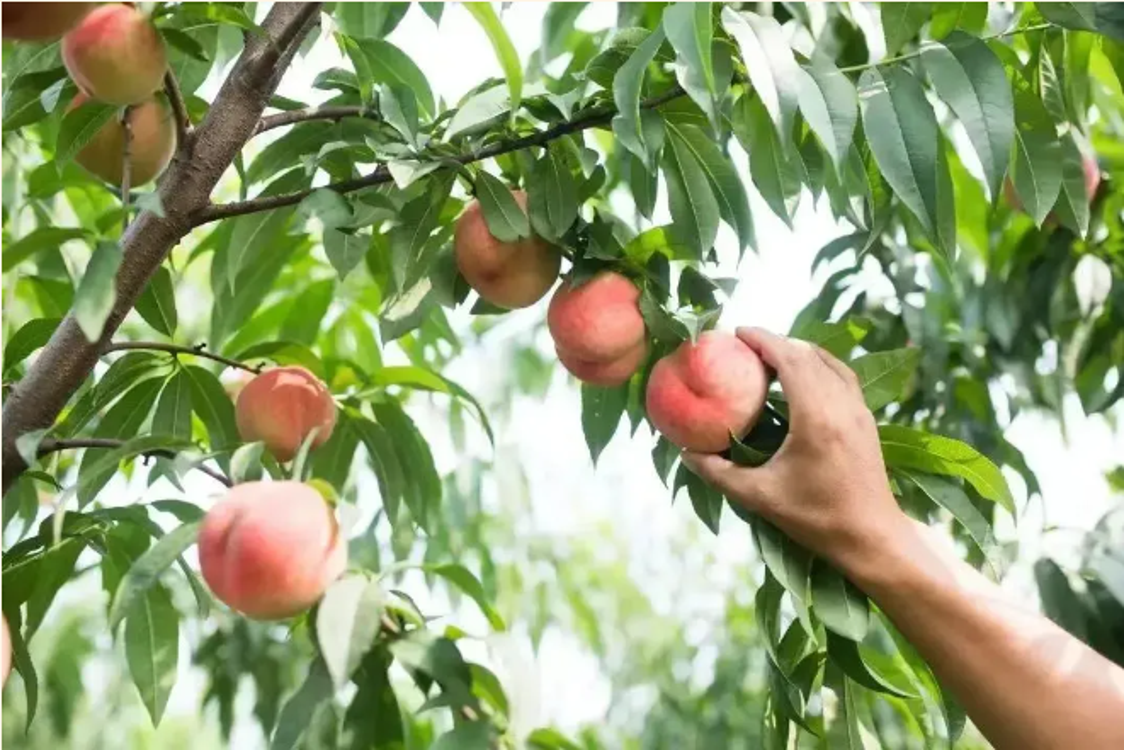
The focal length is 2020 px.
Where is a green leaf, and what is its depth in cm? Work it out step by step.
Pixel: (908, 148)
Opposite edges: (878, 68), (951, 257)
Size in pixels = √((951 - 878)² + (257 - 68)²) = 203 px
Real size ≈ 11.3 cm
Distance = focal length · real size / size in pixels = 2020 · 11.3 / 203 = 112.4 cm
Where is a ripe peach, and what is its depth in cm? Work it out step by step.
Pixel: (271, 548)
Opposite edges: (199, 562), (342, 536)
Size in pixels = √((342 - 199)² + (562 - 536)²) = 145 px
Real size ≈ 7.3 cm
Distance = focal length · real size / size in pixels = 2020 · 7.3 / 145 = 101.7 cm
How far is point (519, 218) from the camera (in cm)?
119.9
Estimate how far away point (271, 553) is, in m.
1.000
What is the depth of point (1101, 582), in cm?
158.9
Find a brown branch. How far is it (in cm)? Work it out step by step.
Pixel: (465, 159)
Opposite edges: (193, 220), (682, 94)
Size in pixels = √((682 - 193)² + (220 - 94)²) = 505 px
Real size ≈ 29.3 cm
Distance = focal length · real size / size in pixels = 2020 · 29.3 / 505 = 117.2 cm
